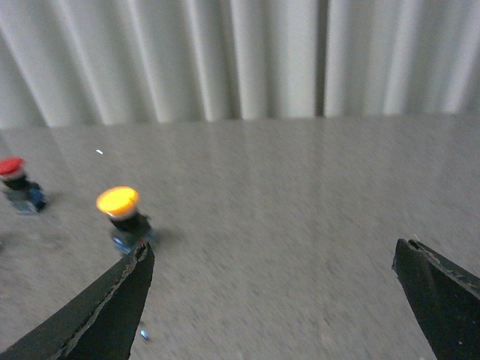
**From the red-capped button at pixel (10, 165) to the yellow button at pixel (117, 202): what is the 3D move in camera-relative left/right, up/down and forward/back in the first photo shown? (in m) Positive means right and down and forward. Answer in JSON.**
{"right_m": 0.175, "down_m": 0.041, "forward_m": -0.091}

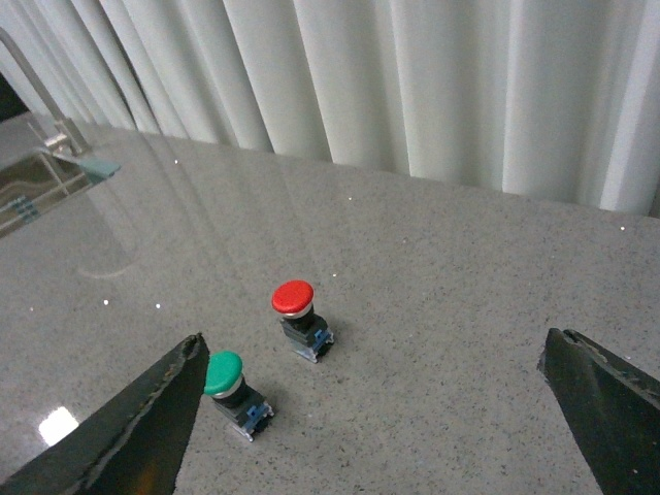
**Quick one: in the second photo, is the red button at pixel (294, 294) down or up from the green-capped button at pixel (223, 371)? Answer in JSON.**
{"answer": "up"}

